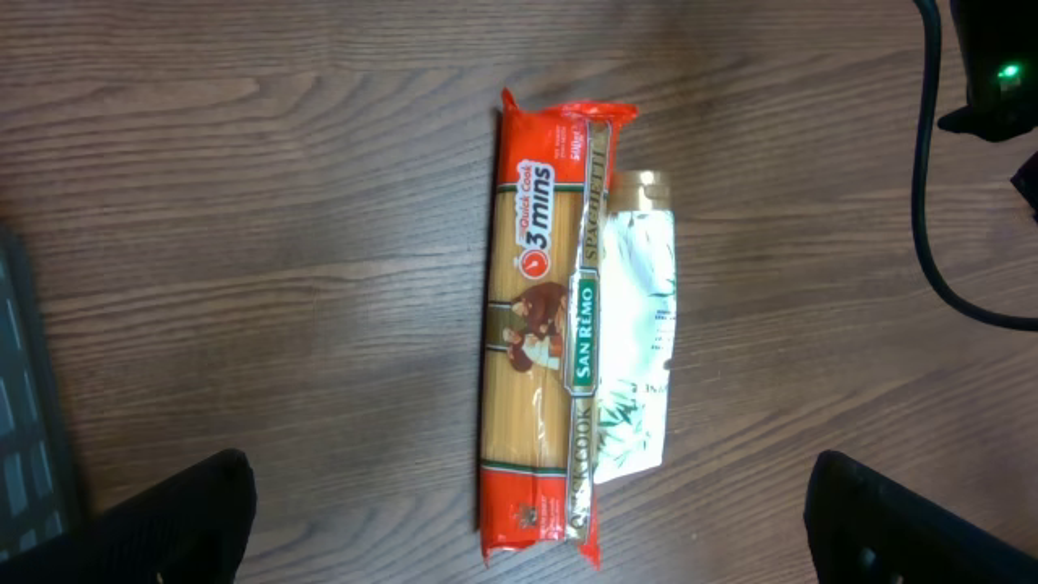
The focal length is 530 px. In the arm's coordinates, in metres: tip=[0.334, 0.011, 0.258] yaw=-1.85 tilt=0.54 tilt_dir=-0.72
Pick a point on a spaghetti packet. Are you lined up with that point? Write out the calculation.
Spaghetti packet: pixel (542, 341)
Spot straight below the gripper: (421, 351)
Gap right in the picture ≈ 0.072 m
Gap up in the picture ≈ 0.009 m
Picture right, in the arm's axes = (cos(yaw), sin(yaw)) = (cos(-1.85), sin(-1.85)) = (-0.276, -0.961)
Picture up, in the arm's axes = (-sin(yaw), cos(yaw)) = (0.961, -0.276)
Move = gap right * picture right + gap up * picture up = 0.072 * (-0.276, -0.961) + 0.009 * (0.961, -0.276) = (-0.011, -0.072) m
Goal = tip + move = (0.334, 0.011) + (-0.011, -0.072) = (0.323, -0.061) m
Distance to move = sqrt((-0.011)^2 + (-0.072)^2) = 0.073 m
Lined up (within 0.02 m)? 0.073 >= 0.02, so no
